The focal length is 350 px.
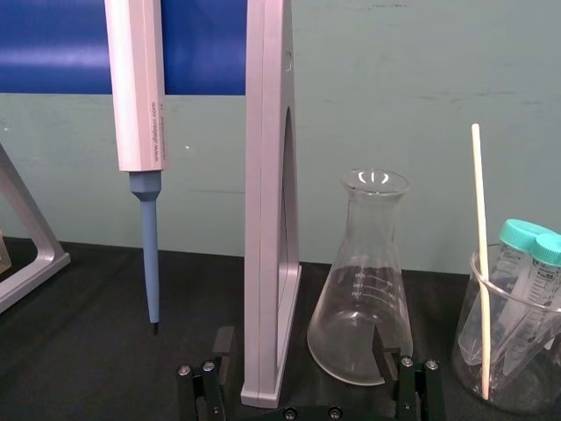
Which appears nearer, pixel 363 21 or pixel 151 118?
pixel 151 118

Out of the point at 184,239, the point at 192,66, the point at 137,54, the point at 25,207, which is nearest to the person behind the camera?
the point at 137,54

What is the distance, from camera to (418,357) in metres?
0.28

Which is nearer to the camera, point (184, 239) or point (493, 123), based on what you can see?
point (493, 123)

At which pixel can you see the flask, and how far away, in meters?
(365, 289), 0.227 meters

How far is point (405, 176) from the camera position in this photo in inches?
23.51

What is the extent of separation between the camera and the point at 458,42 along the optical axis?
1.643 ft

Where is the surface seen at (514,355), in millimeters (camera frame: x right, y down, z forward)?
(146, 88, 216)

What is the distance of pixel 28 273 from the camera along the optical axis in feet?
1.20

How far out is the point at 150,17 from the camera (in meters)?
0.19

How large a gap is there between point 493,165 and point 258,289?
1.692 feet

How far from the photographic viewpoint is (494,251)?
24.6cm

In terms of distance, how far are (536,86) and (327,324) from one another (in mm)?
508

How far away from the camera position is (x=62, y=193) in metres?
0.75

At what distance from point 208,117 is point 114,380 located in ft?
1.54

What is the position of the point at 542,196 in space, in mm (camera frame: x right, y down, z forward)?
(433, -32, 573)

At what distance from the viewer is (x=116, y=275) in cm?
38.8

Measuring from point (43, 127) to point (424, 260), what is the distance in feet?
2.62
